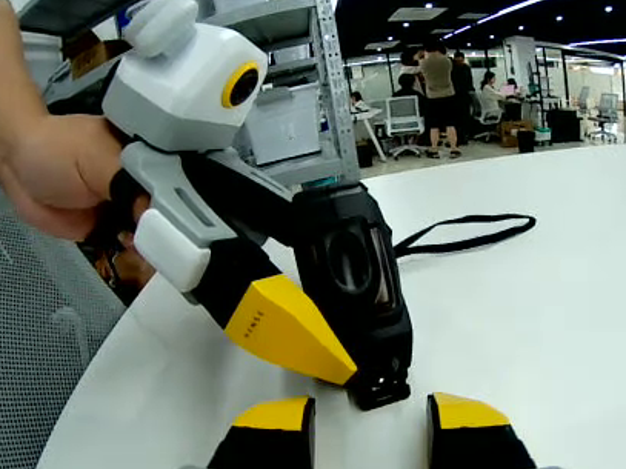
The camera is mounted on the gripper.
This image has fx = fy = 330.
Operator: Am I right that the black tape measure at (360, 269) is closer to the camera than the surface at (511, 63), or not? Write 1 for yes and 0 for no.
Robot: 1
Operator: the surface at (540, 442) further than 0.18 m from cam
Write 1 for yes and 0 for no.
Robot: 0
Operator: the depth at the surface at (500, 128) in m?
Robot: 3.67
Operator: Along the viewing direction, how far away is the surface at (525, 49) in m?
Robot: 4.18
Operator: Estimate the distance from the camera to the surface at (614, 236). Use m.
Robot: 0.19
Operator: Depth reading at the surface at (499, 332) in m?
Robot: 0.15
